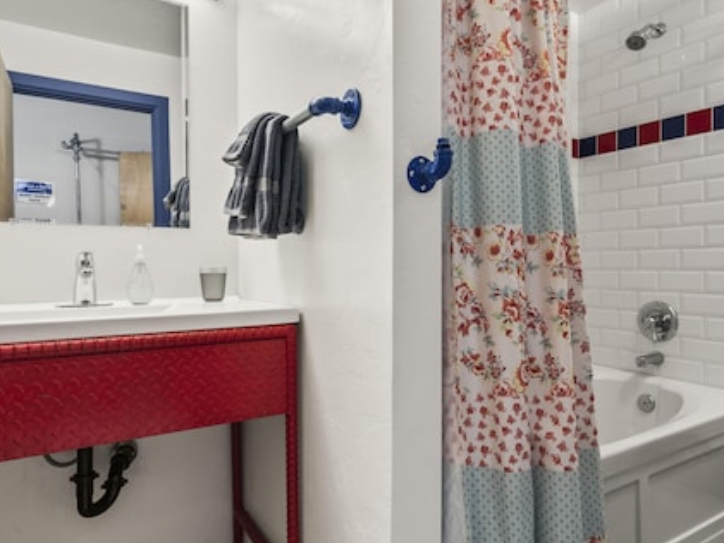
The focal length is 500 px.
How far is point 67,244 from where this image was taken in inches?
61.4

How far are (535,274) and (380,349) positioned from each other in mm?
477

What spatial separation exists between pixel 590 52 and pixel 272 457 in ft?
8.00

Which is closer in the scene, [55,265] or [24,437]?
[24,437]

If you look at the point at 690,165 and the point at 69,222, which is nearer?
the point at 69,222

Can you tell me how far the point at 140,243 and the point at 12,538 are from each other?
91 cm

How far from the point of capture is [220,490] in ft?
5.81

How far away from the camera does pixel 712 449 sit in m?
1.72

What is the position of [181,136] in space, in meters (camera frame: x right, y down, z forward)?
(-0.62, -0.47, 1.72)

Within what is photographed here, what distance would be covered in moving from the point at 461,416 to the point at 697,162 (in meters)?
1.75

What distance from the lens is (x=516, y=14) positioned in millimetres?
1107

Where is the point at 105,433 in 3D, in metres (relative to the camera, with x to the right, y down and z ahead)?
(-0.53, 0.34, 1.07)

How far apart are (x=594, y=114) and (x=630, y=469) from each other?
70.3 inches

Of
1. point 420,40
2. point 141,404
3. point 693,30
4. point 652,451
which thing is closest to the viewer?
point 420,40

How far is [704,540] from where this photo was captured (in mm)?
1678

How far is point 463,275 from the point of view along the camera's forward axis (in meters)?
1.07

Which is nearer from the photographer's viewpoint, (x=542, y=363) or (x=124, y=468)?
(x=542, y=363)

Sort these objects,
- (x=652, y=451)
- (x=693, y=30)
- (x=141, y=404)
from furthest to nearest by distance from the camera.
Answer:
(x=693, y=30)
(x=652, y=451)
(x=141, y=404)

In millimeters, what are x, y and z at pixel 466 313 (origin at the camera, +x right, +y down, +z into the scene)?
(230, 90, 1069)

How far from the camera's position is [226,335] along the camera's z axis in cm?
120

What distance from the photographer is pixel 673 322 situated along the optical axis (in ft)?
7.00

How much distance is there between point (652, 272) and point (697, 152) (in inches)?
21.9

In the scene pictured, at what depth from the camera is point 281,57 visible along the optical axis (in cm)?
143
